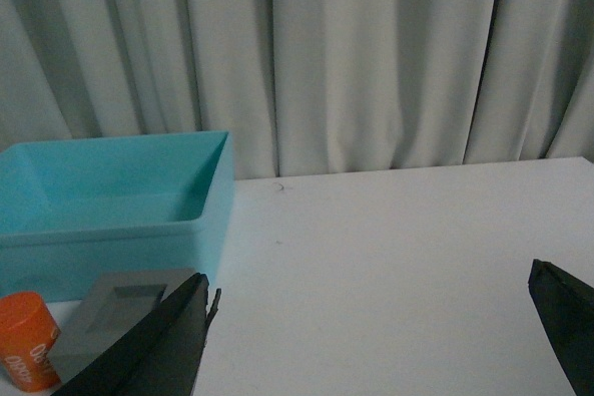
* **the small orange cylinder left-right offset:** 255 mm to the left
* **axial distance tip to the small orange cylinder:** 152 mm
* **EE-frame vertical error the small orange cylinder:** 204 mm down
